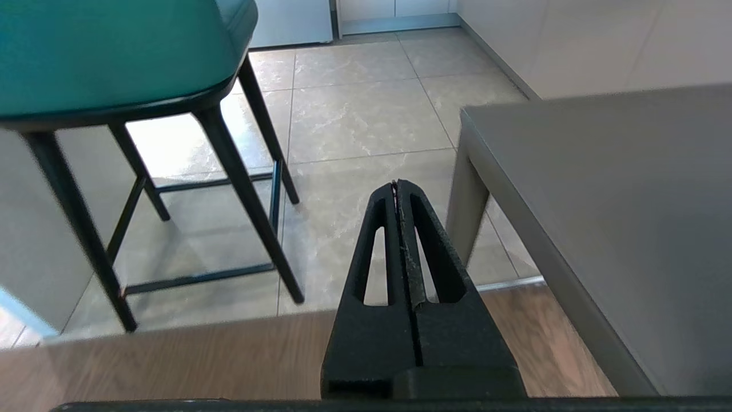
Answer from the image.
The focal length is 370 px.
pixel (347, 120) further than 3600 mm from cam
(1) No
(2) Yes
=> (1) No
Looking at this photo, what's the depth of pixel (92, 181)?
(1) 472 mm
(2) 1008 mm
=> (2) 1008 mm
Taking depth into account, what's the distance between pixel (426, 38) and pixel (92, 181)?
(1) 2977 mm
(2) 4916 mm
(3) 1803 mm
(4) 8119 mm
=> (3) 1803 mm
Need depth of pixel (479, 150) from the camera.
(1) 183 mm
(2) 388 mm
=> (2) 388 mm
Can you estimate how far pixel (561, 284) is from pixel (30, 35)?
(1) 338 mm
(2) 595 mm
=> (2) 595 mm
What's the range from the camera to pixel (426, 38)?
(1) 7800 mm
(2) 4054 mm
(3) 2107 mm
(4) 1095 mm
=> (3) 2107 mm
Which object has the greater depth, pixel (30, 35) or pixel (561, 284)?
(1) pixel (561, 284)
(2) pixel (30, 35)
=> (2) pixel (30, 35)
